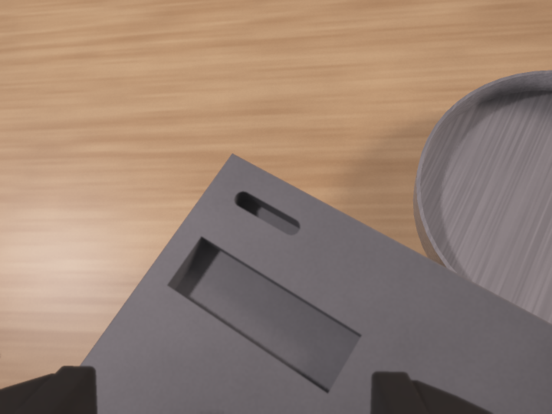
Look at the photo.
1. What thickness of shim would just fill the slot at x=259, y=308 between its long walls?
15 mm.
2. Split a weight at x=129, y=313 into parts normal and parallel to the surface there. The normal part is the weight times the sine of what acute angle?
90°.
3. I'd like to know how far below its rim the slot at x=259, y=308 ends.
6 mm.
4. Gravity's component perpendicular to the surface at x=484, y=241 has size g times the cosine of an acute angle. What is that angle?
0°.
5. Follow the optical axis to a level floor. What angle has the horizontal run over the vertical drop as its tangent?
23°.
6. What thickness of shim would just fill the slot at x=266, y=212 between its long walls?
5 mm.
